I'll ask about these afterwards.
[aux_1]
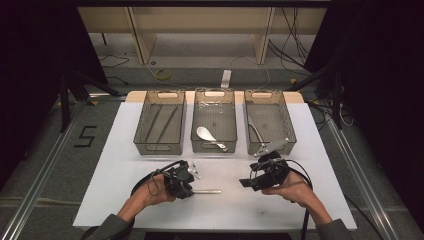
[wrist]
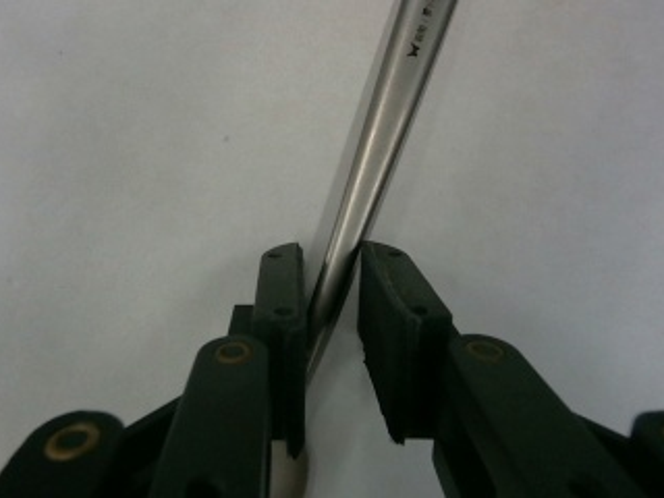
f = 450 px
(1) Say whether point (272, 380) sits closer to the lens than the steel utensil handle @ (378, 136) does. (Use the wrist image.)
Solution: Yes
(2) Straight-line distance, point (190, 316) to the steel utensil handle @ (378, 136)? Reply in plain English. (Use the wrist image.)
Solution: Between point (190, 316) and the steel utensil handle @ (378, 136), the distance is 65 mm.
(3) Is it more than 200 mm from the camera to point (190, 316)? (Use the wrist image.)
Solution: No
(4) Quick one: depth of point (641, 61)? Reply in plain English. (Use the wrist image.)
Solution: The camera depth at point (641, 61) is 120 mm.
